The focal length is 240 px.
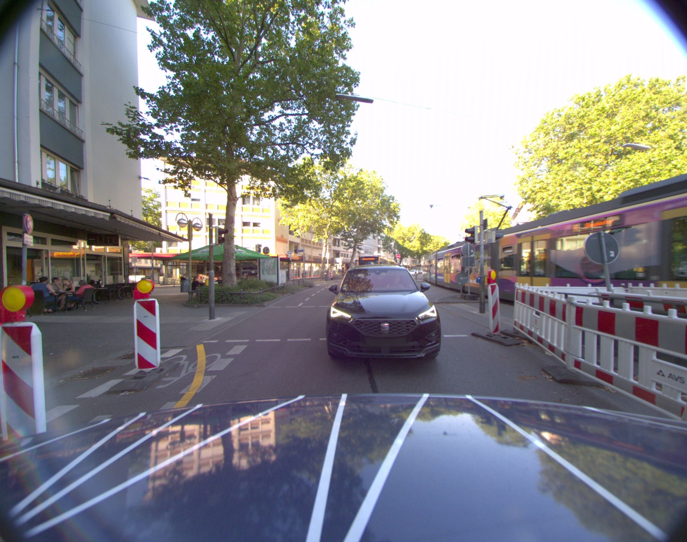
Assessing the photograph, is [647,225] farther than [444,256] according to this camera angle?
No

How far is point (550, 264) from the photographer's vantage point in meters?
7.74

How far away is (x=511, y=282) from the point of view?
31.3ft

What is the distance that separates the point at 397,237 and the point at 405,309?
7383cm

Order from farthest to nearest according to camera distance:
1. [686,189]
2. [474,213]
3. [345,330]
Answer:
[474,213] → [686,189] → [345,330]

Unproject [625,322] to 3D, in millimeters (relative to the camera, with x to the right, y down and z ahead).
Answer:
(2907, 506, 2502)

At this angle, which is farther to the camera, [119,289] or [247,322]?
[119,289]

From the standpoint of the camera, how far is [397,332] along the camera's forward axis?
10.5 ft

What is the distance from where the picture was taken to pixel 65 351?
512 cm

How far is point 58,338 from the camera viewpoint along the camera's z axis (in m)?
6.07

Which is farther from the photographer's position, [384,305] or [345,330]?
[384,305]

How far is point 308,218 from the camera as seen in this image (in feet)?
90.4

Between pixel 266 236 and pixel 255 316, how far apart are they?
25.1 meters

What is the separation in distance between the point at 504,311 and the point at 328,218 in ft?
93.9

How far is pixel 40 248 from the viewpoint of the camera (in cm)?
939

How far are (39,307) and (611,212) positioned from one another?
17117mm

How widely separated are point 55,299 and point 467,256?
1605cm

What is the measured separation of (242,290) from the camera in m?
11.7

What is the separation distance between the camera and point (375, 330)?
3.20 metres

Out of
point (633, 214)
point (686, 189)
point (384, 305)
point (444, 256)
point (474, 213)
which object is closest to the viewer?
point (384, 305)

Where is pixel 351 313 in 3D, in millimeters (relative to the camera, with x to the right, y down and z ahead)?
(113, 628, 3823)

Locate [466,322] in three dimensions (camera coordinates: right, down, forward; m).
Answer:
(3.67, 1.47, 7.25)

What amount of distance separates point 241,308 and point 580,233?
11.7 meters
